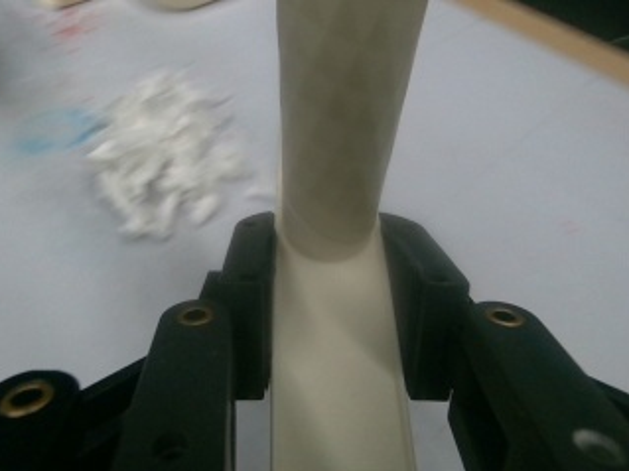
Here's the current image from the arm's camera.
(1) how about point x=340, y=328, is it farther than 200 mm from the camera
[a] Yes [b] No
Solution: [b] No
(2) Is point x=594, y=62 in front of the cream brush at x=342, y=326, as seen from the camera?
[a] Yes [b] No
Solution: [b] No
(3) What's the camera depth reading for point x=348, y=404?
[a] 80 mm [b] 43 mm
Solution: [a] 80 mm
